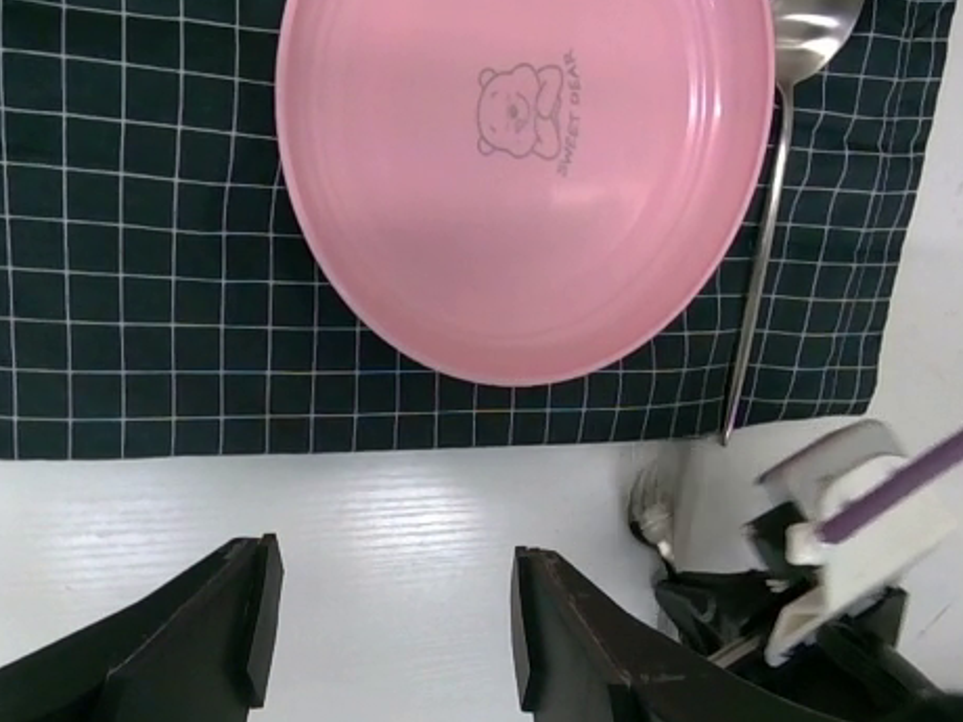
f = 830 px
Lateral offset, tool tip to the cloth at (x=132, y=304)?
Answer: 9.4 centimeters left
Lateral offset, tool tip to the pink plate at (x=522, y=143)?
Answer: 4.2 centimeters right
Distance of the pink plate from the lens?
Answer: Around 30.8 centimeters
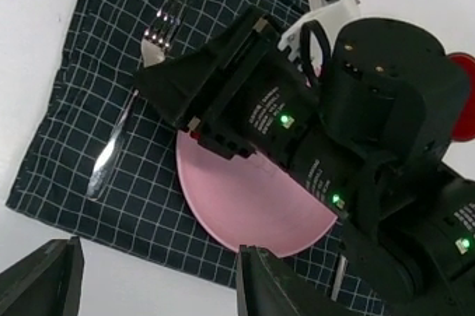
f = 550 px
Lateral offset, tool tip to the pink plate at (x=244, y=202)?
Answer: 6.6 centimeters right
Distance of the pink plate from the lens?
Answer: Around 51.6 centimeters
